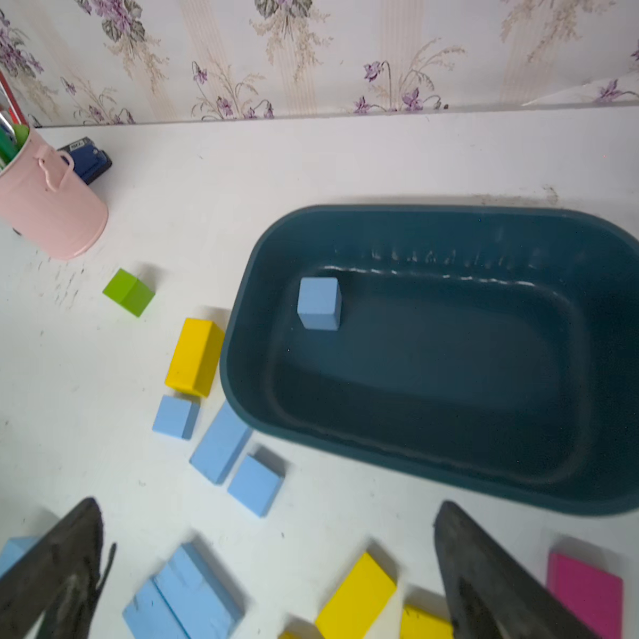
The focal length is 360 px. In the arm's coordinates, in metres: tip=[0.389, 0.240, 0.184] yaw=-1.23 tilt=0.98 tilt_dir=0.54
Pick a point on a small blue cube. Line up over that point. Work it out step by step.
Small blue cube: at (175, 417)
Where the gripper would land: (347, 522)
Error right in the image ≈ -0.134 m
Error up in the image ≈ 0.072 m
Image right, in the arm's axes = (cos(yaw), sin(yaw)) = (cos(-1.23), sin(-1.23)) = (0.334, -0.942)
Image up, in the arm's axes = (-sin(yaw), cos(yaw)) = (0.942, 0.334)
Move = error right × image right + error up × image up = -0.134 × (0.334, -0.942) + 0.072 × (0.942, 0.334) = (0.023, 0.150) m
Target = tip + move = (0.389, 0.240) + (0.023, 0.150) = (0.412, 0.390) m
Distance to move = √(0.023² + 0.150²) = 0.152 m
Already lined up (within 0.02 m)? 0.152 ≥ 0.02, so no
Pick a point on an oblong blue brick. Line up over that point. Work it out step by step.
Oblong blue brick: at (220, 442)
Where the gripper would land: (347, 522)
Error right in the image ≈ -0.091 m
Error up in the image ≈ 0.050 m
Image right, in the arm's axes = (cos(yaw), sin(yaw)) = (cos(-1.23), sin(-1.23)) = (0.334, -0.942)
Image up, in the arm's axes = (-sin(yaw), cos(yaw)) = (0.942, 0.334)
Move = error right × image right + error up × image up = -0.091 × (0.334, -0.942) + 0.050 × (0.942, 0.334) = (0.017, 0.102) m
Target = tip + move = (0.389, 0.240) + (0.017, 0.102) = (0.406, 0.342) m
Distance to move = √(0.017² + 0.102²) = 0.103 m
Already lined up (within 0.02 m)? 0.103 ≥ 0.02, so no
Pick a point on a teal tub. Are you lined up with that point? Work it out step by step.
Teal tub: at (619, 386)
Where the gripper would land: (347, 522)
Error right in the image ≈ 0.165 m
Error up in the image ≈ 0.065 m
Image right, in the arm's axes = (cos(yaw), sin(yaw)) = (cos(-1.23), sin(-1.23)) = (0.334, -0.942)
Image up, in the arm's axes = (-sin(yaw), cos(yaw)) = (0.942, 0.334)
Move = error right × image right + error up × image up = 0.165 × (0.334, -0.942) + 0.065 × (0.942, 0.334) = (0.116, -0.134) m
Target = tip + move = (0.389, 0.240) + (0.116, -0.134) = (0.505, 0.106) m
Distance to move = √(0.116² + (-0.134)²) = 0.177 m
Lined up (within 0.02 m)? 0.177 ≥ 0.02, so no
